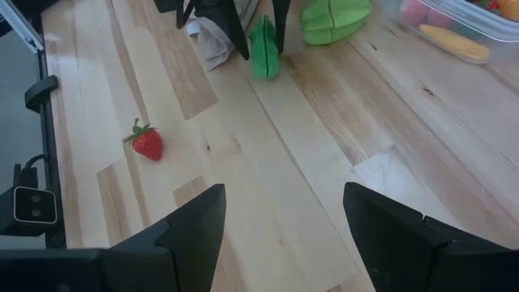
Q: Scanning the photo from the right edge inward, does the strawberry @ <144, 140> show up later than the green pod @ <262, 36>?
A: yes
Q: Which half of the photo could be discarded by mistake without losing the strawberry @ <144, 140>, left or right?
A: right
Q: In top-left-origin pixel coordinates, is the y of the green pod minus the y of the strawberry @ <144, 140> negative or positive?
A: negative
